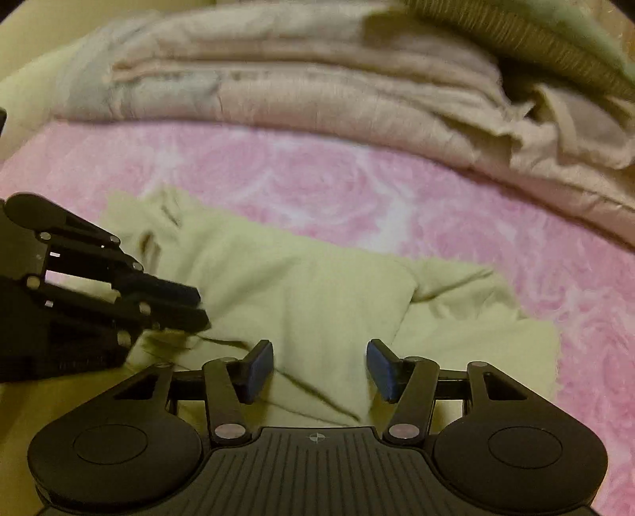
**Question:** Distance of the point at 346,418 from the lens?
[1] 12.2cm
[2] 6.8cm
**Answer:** [1] 12.2cm

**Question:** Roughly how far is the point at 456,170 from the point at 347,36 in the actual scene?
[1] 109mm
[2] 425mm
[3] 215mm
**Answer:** [3] 215mm

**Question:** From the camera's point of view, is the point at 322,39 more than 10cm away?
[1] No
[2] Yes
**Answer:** [2] Yes

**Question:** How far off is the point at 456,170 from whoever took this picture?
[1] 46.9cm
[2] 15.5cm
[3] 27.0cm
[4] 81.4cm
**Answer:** [3] 27.0cm

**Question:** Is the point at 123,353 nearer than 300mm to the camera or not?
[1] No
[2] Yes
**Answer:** [2] Yes

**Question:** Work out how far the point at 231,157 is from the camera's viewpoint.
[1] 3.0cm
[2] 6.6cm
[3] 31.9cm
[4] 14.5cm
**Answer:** [3] 31.9cm

